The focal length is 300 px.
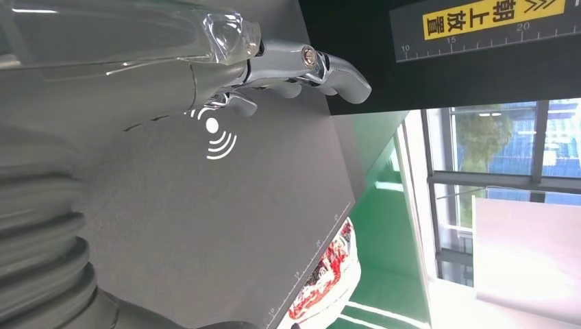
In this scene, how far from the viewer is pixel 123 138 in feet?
0.548
